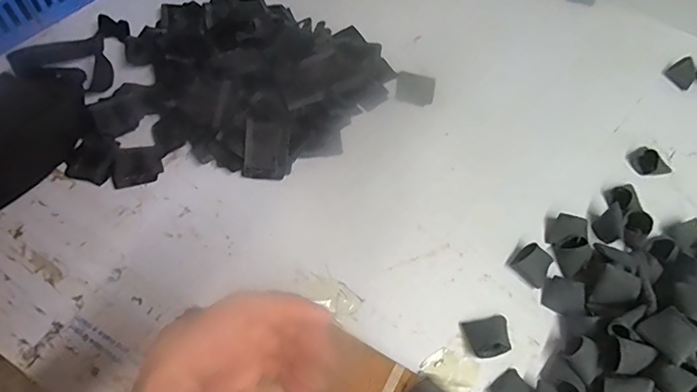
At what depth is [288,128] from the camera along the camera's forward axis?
0.534 meters

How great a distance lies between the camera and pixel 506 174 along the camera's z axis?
1.891 ft

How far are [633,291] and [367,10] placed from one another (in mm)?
510

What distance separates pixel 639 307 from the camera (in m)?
0.437

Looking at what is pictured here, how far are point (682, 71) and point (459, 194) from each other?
40.6 centimetres

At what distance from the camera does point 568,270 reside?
0.499 metres

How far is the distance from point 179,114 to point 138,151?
0.223 ft

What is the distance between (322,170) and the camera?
0.548 meters

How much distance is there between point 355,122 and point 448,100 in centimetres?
13.9

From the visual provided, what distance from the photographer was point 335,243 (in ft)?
1.666

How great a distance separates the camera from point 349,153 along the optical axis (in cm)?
56.1

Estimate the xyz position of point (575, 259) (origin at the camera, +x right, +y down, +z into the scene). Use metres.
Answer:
(0.243, 0.068, 0.496)

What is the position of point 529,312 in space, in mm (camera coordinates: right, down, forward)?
(190, 123, 486)

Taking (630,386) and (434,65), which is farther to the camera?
(434,65)

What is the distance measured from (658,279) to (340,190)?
1.172 feet

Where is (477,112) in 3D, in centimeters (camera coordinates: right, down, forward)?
(17.3, -11.3, 62.4)

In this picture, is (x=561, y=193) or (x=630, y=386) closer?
(x=630, y=386)

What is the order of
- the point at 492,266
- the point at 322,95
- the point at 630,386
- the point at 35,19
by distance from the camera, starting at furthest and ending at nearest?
the point at 35,19 > the point at 322,95 > the point at 492,266 > the point at 630,386

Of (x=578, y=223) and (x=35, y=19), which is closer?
(x=578, y=223)

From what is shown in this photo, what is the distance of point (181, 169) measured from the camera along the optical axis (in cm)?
54.3

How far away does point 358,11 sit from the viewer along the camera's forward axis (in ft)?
2.272

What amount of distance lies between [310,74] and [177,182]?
0.656 feet

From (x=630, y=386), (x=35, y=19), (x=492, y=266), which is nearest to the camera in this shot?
(x=630, y=386)
